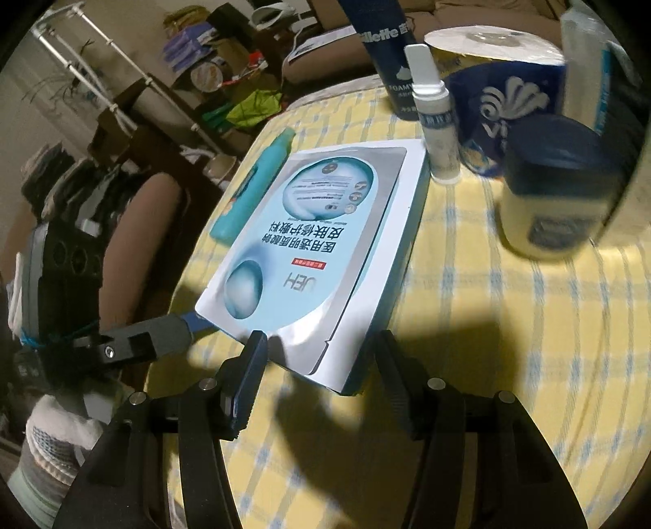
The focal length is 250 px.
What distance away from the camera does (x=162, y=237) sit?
62.7 cm

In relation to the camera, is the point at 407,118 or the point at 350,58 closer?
the point at 407,118

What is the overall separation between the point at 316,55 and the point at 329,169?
2.604 ft

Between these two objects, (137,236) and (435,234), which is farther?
(137,236)

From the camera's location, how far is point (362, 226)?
0.459ft

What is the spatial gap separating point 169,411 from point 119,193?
0.85 m

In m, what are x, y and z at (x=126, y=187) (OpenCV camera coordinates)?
(-0.636, -0.272, 0.609)

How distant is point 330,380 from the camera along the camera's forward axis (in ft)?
0.35

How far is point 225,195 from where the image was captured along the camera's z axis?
1.028ft

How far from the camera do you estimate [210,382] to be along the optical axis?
0.241 feet

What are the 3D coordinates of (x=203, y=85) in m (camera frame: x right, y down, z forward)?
(-0.712, -1.126, 1.096)

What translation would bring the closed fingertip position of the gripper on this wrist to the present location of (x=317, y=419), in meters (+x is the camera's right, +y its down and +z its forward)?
(-0.003, 0.052, 0.000)

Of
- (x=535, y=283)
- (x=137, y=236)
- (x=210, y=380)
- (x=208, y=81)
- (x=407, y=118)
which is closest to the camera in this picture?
(x=210, y=380)

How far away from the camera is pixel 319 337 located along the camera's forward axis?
0.12 m

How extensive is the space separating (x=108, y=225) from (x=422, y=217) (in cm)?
82.8

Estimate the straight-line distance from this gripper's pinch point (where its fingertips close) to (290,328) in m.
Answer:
0.02

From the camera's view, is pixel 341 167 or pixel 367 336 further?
pixel 341 167

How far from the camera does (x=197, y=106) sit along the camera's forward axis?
1262 millimetres

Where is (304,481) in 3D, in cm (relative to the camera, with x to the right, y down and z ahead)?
(-1.0, 12.8, 11.2)

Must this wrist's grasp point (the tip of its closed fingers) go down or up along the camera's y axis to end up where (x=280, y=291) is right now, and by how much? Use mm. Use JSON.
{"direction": "up", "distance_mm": 24}

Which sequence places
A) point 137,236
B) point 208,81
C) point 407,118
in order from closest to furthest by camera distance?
1. point 407,118
2. point 137,236
3. point 208,81

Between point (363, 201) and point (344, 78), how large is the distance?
0.81 m

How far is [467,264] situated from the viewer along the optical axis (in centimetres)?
12.9

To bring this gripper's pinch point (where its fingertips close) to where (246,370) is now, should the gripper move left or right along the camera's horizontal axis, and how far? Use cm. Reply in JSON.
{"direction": "left", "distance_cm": 2.8}

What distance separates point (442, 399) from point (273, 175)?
10.18 inches

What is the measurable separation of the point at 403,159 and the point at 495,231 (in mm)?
78

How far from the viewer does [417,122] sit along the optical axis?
0.21 meters
